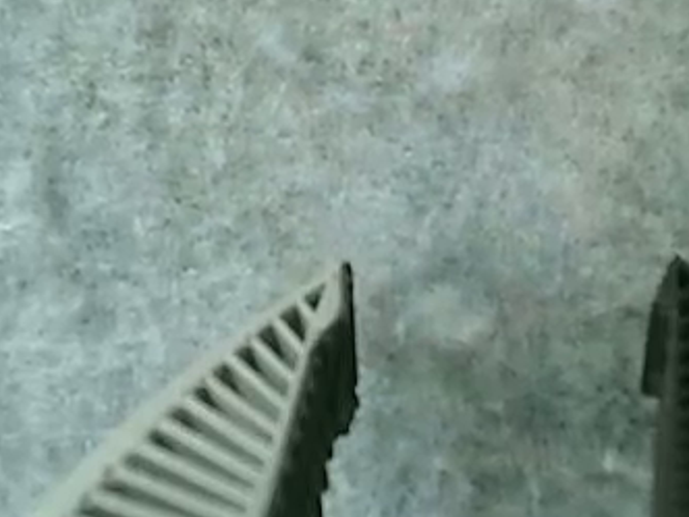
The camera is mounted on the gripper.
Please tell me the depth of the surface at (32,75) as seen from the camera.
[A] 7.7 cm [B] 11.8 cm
B
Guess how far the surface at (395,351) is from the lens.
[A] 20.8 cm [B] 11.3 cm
B
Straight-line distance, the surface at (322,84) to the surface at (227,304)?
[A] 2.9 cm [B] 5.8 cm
A
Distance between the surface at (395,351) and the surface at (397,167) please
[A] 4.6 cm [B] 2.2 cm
B
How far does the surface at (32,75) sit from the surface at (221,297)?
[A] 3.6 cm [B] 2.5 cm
A
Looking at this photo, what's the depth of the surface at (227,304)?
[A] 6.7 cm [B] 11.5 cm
B
